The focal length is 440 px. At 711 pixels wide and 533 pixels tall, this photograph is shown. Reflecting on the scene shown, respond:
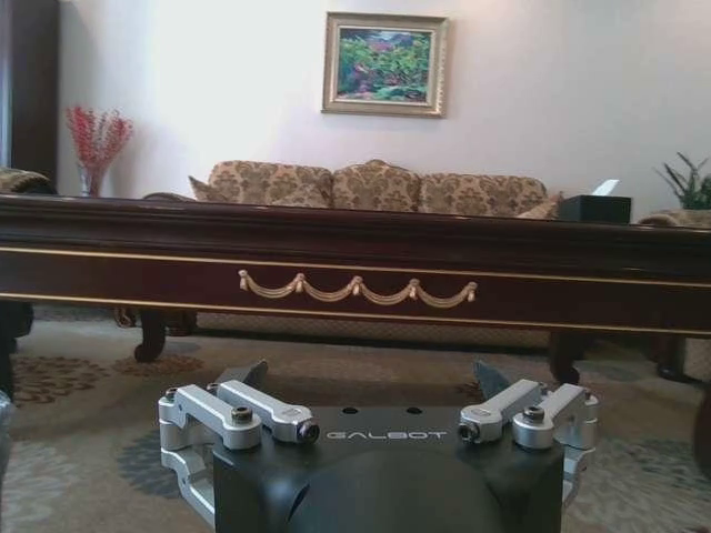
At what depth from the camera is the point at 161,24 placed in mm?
2891

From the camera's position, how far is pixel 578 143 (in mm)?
2853

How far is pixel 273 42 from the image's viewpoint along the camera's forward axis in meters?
2.878

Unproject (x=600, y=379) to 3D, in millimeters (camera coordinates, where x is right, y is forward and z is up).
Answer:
(953, 1648, -418)

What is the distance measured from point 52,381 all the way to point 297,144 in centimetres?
206.5

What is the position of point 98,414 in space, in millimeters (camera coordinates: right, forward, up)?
(-623, 1069, -359)

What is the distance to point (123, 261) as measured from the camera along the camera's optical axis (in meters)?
0.847

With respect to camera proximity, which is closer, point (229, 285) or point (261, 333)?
point (229, 285)

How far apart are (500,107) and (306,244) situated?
251.6 cm

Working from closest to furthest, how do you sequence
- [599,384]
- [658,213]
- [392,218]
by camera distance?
[392,218] < [599,384] < [658,213]

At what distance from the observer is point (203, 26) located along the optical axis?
288.4cm

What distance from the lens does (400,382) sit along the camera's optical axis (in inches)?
58.44

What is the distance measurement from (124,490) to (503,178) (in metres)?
2.450

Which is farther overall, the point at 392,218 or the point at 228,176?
the point at 228,176

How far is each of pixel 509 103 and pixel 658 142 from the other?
3.312ft

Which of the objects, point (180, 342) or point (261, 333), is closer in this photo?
point (180, 342)

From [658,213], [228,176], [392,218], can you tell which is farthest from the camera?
[228,176]

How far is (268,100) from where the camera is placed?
2.898m

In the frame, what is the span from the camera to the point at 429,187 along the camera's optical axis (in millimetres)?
2615

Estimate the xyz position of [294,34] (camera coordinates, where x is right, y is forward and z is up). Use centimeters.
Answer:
(-36.7, 287.2, 156.0)

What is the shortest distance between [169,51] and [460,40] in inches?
76.37

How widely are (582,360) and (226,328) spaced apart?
162.6 cm

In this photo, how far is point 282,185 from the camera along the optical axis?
8.511ft
